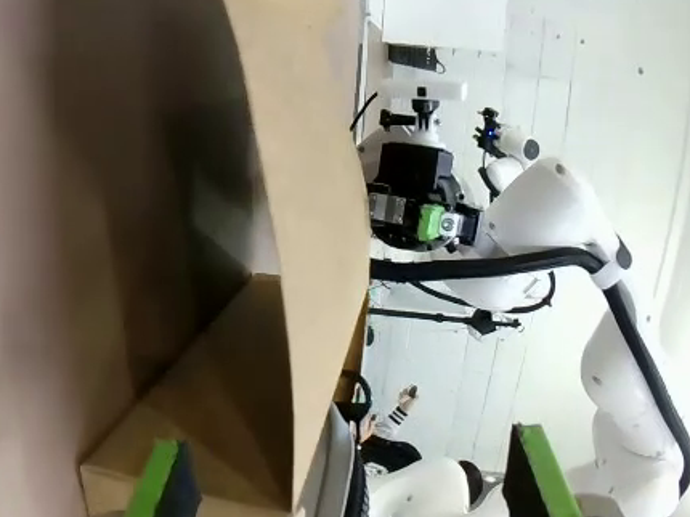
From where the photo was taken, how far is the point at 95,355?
0.689ft

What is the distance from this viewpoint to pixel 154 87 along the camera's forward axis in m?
0.23

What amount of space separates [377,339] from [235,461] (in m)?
3.46

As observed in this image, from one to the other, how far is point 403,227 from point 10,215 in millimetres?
331

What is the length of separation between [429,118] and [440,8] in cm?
162.3

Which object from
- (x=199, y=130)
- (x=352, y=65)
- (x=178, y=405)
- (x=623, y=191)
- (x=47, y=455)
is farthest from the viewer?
(x=623, y=191)

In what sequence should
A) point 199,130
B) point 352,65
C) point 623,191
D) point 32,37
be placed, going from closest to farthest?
1. point 32,37
2. point 199,130
3. point 352,65
4. point 623,191

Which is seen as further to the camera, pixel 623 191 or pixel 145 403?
pixel 623 191

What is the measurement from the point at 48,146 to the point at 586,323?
362.6cm

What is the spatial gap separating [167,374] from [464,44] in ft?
6.36

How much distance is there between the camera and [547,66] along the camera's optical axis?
2971mm

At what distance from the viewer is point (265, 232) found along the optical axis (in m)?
0.44

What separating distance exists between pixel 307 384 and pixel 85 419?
9.0 centimetres

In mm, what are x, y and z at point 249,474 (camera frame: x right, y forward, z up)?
(-35, 205, -81)

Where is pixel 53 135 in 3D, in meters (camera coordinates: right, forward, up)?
(-0.093, 0.168, 0.040)

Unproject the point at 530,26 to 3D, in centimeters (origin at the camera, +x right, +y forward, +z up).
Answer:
(102.8, 291.6, 126.7)

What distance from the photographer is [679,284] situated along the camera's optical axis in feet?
9.95

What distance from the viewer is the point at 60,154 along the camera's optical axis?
0.17 meters

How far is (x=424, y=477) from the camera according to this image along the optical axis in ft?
2.86

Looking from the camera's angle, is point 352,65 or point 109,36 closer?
point 109,36

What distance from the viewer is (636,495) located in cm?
70.2

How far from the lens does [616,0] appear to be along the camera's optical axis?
2772 millimetres

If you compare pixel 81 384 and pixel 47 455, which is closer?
pixel 47 455
